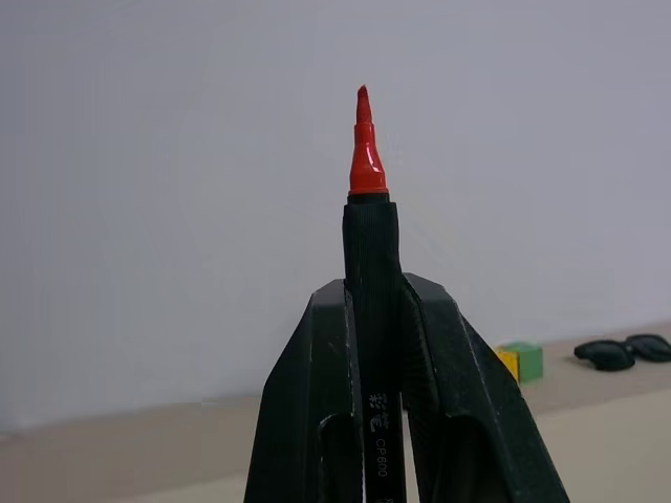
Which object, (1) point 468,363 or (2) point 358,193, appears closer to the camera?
(1) point 468,363

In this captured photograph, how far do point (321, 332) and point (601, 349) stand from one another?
64.3cm

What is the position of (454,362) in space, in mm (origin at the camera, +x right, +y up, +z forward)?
(18, -17, 65)

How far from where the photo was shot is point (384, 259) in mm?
90

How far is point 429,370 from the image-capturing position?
64 millimetres

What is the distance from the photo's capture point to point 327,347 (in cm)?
6.9

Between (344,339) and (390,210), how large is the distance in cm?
3.5

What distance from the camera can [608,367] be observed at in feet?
1.846

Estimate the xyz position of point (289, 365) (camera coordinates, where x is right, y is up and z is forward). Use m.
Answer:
(-0.008, -0.018, 0.068)

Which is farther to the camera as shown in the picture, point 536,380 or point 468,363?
point 536,380

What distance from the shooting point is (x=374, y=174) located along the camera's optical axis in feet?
0.312

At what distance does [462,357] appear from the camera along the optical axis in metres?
0.066

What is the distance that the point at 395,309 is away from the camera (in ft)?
0.292

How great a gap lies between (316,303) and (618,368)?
0.629 m

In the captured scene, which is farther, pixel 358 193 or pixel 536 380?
pixel 536 380

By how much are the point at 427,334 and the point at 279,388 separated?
0.085ft

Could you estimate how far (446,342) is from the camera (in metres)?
0.069
